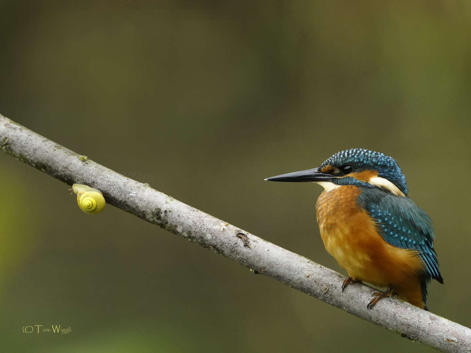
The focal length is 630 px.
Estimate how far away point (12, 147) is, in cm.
39.7
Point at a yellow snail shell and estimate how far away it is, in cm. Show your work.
Location: (89, 198)
Edge pixels: (73, 184), (102, 210)
Size in the image = sqrt((102 - 73)^2 + (210 - 184)^2) = 39 px
Real size ≈ 2.3 cm
Distance from the camera = focal length * real size / size in the image = 630 * 2.3 / 39 = 37.2 cm
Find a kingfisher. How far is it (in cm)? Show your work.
Location: (373, 224)
Edge pixels: (328, 158), (427, 309)
Size in the image = sqrt((427 - 328)^2 + (309 - 158)^2) = 181 px
Real size ≈ 12.7 cm
Distance from the camera = focal length * real size / size in the image = 630 * 12.7 / 181 = 44.2 cm
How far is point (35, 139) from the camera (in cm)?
39.7
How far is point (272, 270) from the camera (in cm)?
39.2
